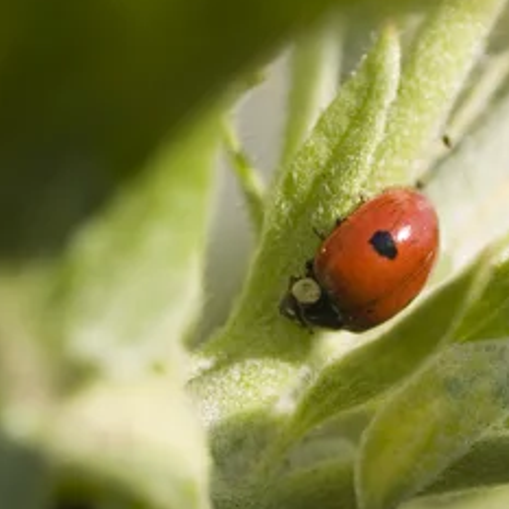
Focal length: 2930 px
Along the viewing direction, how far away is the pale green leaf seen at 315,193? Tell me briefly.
Somewhere near 8.1 centimeters.
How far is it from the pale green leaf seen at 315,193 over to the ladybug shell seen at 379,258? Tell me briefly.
Somewhere around 0.5 centimeters.
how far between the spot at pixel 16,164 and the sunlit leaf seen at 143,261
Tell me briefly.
Around 0.4 centimeters.
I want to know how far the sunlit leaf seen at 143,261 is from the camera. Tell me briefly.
It's roughly 6.8 centimeters from the lens.
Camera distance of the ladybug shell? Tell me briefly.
The ladybug shell sits about 8.6 centimeters away.
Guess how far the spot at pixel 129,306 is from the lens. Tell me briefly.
Looks like 6.8 centimeters.
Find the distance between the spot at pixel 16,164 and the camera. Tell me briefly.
About 6.5 centimeters.
